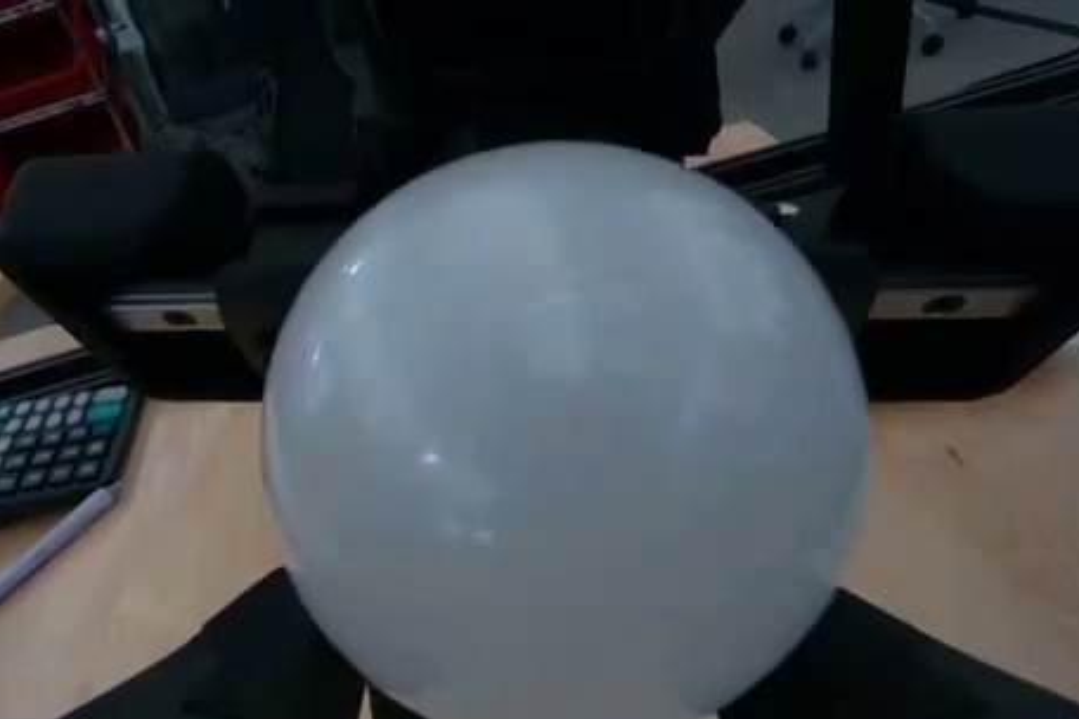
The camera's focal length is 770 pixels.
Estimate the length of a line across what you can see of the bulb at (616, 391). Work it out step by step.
Actual size ~ 5.3 cm
Edges: (349, 659), (776, 232)
Apparent size = sqrt((776 - 349)**2 + (659 - 232)**2) = 604 px
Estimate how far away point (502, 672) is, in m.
0.061
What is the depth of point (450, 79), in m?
0.116
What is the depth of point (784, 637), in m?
0.066
